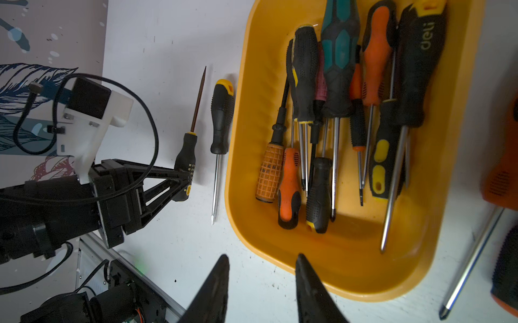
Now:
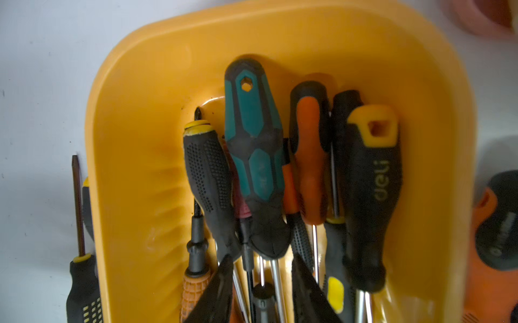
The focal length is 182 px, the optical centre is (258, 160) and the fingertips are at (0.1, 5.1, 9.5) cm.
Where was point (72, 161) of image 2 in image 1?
[204, 72]
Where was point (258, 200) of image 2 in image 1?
[336, 70]
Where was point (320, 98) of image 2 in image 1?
[391, 7]
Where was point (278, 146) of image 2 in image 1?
[356, 34]
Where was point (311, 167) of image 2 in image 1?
[377, 57]
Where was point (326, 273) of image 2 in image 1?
[376, 141]
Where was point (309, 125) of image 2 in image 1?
[380, 25]
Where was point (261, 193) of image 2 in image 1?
[339, 64]
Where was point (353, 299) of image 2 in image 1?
[395, 146]
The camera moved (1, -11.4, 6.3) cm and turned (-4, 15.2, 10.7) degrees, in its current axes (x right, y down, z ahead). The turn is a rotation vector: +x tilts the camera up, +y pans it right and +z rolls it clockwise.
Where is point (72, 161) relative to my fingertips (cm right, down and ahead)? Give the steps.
Same point in image 1: (204, 72)
Lens distortion: small, but non-square pixels can throw off triangulation
Estimated depth ≈ 18.3 cm
Right of the camera = (x − centre x) × depth / focal length = (72 − 258) × 18.3 / 182 = -18.7 cm
Down from the camera = (y − centre y) × depth / focal length = (161 − 160) × 18.3 / 182 = 0.1 cm
Offset = (right, down, depth) − fingertips = (-18.7, 0.1, 18.3) − (0.1, 5.1, 9.5) = (-18.8, -5.0, 8.8) cm
Between the fingers? no
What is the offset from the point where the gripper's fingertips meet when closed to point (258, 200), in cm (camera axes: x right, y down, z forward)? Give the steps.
Same point in image 1: (336, 70)
Lens distortion: small, but non-square pixels can throw off triangulation
Estimated depth ≈ 10.1 cm
Right of the camera = (x − centre x) × depth / focal length = (258 − 258) × 10.1 / 182 = 0.0 cm
Down from the camera = (y − centre y) × depth / focal length = (200 − 160) × 10.1 / 182 = 2.2 cm
Offset = (right, down, depth) − fingertips = (0.0, 2.2, 10.1) − (0.1, 5.1, 9.5) = (-0.1, -2.9, 0.6) cm
Between the fingers? no
